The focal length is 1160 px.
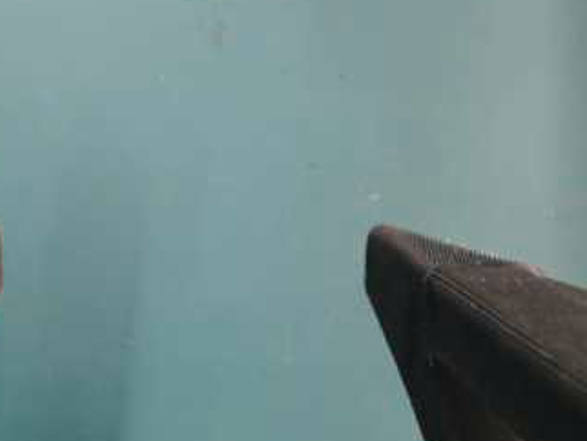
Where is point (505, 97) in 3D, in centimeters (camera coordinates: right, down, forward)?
(4.2, -2.5, 23.7)

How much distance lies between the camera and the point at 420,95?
0.235 meters

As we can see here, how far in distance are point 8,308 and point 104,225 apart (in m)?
0.024

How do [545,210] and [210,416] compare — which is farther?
[545,210]

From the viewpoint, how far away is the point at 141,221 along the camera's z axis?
218mm

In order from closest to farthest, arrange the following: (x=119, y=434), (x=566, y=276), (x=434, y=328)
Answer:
(x=434, y=328) → (x=119, y=434) → (x=566, y=276)

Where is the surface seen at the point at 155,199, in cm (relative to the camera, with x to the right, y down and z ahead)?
(-2.6, -0.4, 22.0)

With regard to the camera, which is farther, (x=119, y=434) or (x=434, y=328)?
(x=119, y=434)

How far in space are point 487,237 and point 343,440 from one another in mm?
48

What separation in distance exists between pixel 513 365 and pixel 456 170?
0.390 feet

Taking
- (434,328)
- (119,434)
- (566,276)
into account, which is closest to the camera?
(434,328)

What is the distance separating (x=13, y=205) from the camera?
0.215 meters

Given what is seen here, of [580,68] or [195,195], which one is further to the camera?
[580,68]

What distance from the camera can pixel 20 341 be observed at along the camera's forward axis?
20.8 cm

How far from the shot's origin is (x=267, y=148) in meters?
0.227

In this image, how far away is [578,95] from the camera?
240 mm

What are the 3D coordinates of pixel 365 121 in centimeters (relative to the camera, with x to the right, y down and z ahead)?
(1.4, -2.0, 23.1)

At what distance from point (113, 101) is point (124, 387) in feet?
0.185

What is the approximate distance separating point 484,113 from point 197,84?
0.057 metres

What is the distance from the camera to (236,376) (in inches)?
8.34

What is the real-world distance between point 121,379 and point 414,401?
75 mm

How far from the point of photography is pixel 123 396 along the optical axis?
20.7cm

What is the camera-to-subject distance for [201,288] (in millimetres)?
216
